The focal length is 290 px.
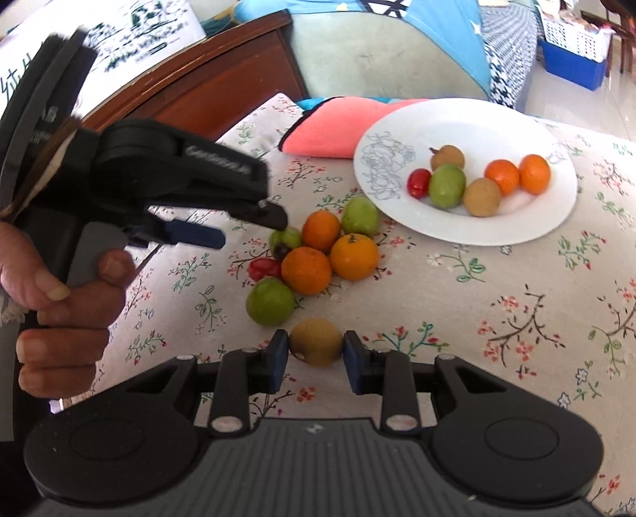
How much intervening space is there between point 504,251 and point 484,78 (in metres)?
0.290

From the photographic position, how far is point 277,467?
0.044 m

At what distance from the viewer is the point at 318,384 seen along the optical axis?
163 millimetres

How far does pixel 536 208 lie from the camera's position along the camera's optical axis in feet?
0.562

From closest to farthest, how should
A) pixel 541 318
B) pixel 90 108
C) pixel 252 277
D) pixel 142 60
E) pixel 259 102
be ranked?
1. pixel 541 318
2. pixel 252 277
3. pixel 90 108
4. pixel 142 60
5. pixel 259 102

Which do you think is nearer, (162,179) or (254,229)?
(162,179)

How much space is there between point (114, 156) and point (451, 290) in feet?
0.613

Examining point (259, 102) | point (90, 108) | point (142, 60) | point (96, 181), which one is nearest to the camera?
point (96, 181)

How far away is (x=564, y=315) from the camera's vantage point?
0.426ft

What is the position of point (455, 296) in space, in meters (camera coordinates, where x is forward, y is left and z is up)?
(0.165, -0.086, -0.018)

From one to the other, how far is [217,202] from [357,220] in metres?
0.100

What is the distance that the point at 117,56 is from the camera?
0.833 feet

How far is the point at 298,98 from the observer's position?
1.533ft

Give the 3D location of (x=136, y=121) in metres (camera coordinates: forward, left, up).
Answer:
(0.089, 0.068, 0.056)

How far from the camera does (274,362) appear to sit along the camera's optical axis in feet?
0.328

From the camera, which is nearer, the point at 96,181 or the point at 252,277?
the point at 96,181

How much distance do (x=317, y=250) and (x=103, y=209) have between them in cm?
13.4

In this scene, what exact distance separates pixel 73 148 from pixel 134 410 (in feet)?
0.327

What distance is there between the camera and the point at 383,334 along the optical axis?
16.9 cm

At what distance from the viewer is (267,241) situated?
9.98 inches

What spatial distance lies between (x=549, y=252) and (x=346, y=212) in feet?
0.499

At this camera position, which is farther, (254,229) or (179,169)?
(254,229)

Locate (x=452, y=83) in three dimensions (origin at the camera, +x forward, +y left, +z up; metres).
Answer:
(0.316, -0.191, 0.253)
